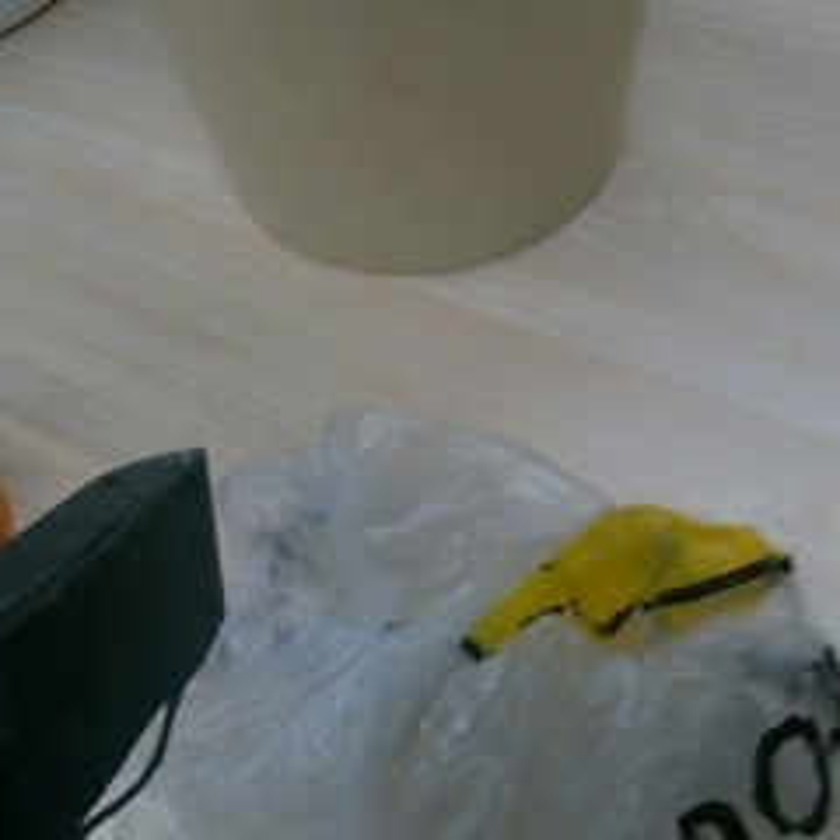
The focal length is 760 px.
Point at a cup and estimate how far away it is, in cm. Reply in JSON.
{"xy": [411, 117], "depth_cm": 17.8}
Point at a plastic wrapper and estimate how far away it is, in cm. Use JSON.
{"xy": [365, 729], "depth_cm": 15.0}
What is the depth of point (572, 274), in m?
0.226
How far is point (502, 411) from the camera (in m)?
0.202
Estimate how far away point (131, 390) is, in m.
0.208
